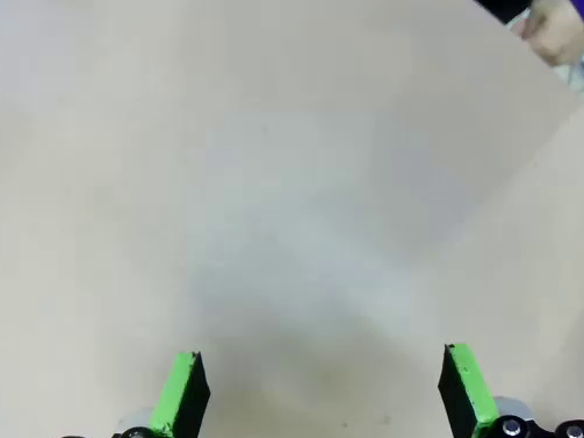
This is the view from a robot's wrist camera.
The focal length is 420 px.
Tell me the distance from the viewpoint to pixel 53,48. Measure in cm. Number only.
26

Which is nearer to us in this shot, pixel 158,232 or pixel 345,18?
pixel 158,232

Is pixel 354,324 more than 55 cm from where the picture was taken? Reply YES or NO.
NO

